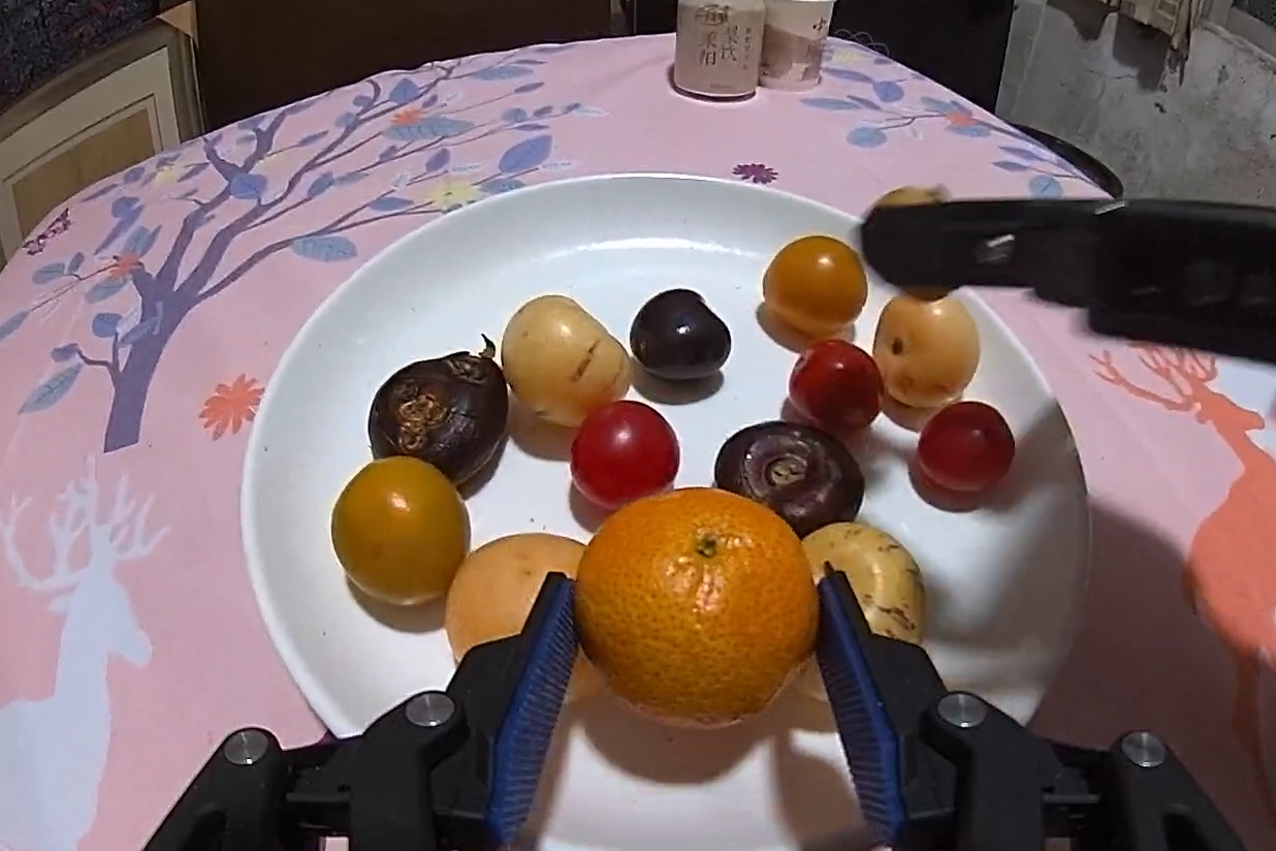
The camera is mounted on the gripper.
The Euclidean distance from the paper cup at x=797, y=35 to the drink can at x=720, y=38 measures seven centimetres.
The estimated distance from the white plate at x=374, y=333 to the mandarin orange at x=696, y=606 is sixteen centimetres.
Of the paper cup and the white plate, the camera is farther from the paper cup.
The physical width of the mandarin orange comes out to four centimetres.
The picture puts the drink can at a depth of thirty-nine centimetres.
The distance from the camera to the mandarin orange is ten centimetres.
